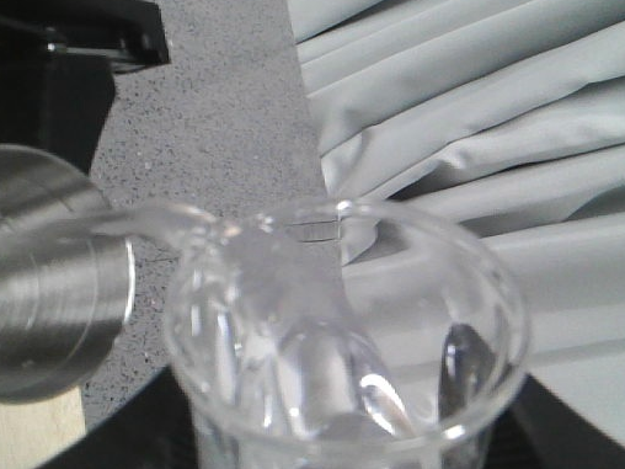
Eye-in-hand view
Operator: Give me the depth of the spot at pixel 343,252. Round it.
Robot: About 13 cm from the camera.
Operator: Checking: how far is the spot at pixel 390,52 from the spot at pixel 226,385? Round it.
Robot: It comes to 50 cm.
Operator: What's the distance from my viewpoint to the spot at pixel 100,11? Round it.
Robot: Roughly 15 cm from the viewpoint.
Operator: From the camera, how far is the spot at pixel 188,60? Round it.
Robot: The spot at pixel 188,60 sits about 44 cm away.
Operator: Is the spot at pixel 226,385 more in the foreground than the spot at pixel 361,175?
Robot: yep
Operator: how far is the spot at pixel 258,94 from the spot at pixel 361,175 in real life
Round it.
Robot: Straight line: 12 cm.
